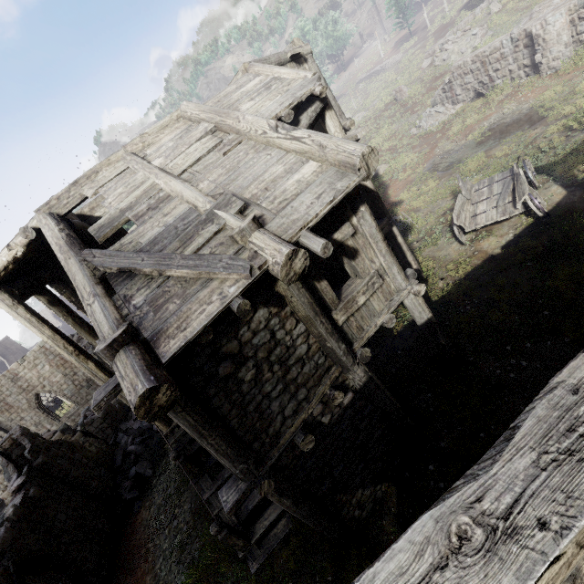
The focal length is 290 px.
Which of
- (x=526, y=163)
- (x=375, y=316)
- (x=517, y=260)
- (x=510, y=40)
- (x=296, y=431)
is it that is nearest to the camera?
(x=296, y=431)

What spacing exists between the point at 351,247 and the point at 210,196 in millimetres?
2928

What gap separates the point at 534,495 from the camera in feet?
3.99

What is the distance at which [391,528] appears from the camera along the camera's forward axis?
632 centimetres

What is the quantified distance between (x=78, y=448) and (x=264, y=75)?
1766cm

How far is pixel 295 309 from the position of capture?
17.1 feet

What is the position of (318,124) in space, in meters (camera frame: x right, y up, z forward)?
(0.92, 5.90, 10.29)

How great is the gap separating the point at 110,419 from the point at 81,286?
16512 millimetres

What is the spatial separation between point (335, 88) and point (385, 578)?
96.0 m

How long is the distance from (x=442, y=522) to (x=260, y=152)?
6284 mm

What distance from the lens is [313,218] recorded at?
4535mm

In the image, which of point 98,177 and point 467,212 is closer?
point 98,177

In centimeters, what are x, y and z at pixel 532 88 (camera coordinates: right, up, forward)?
(1277, 1083, 1551)

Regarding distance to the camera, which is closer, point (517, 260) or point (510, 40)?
point (517, 260)

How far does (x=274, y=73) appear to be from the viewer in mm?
8078

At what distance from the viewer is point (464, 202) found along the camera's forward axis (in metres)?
10.3

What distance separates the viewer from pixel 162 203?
6.09 metres

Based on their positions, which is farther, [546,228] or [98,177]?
[546,228]

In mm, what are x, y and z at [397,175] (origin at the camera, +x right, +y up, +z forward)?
(6909, 7626, 19141)

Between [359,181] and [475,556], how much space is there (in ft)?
15.3

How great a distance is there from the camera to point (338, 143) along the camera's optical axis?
4934 mm

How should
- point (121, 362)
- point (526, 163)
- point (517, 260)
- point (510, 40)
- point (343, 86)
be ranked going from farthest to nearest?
point (343, 86), point (510, 40), point (526, 163), point (517, 260), point (121, 362)

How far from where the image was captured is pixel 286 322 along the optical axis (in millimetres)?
5234
